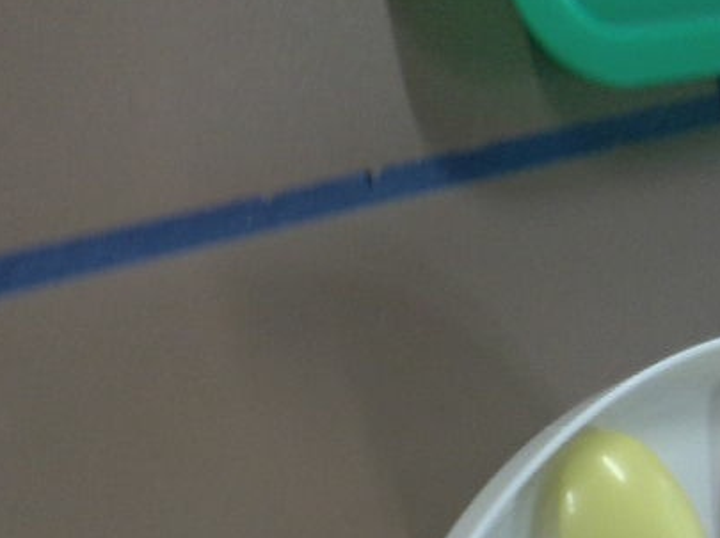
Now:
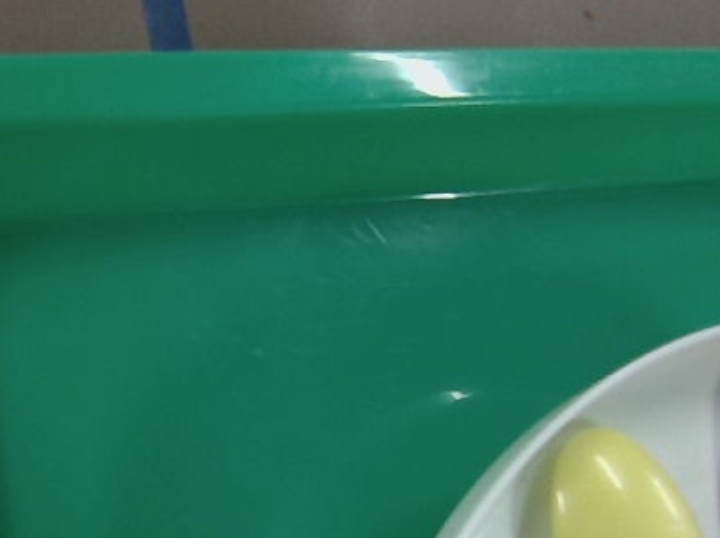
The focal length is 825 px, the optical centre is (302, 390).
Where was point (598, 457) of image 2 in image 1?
moved
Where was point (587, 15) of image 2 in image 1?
out of view
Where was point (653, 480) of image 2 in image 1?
moved
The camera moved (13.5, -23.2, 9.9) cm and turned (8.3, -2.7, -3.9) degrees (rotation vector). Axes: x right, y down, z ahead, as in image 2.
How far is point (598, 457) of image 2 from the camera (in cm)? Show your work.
Match in image 1: it moved, so can't triangulate
Estimated depth ≈ 16.8 cm
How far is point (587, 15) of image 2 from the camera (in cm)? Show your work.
Match in image 1: out of view, so can't triangulate
Estimated depth ≈ 22.6 cm
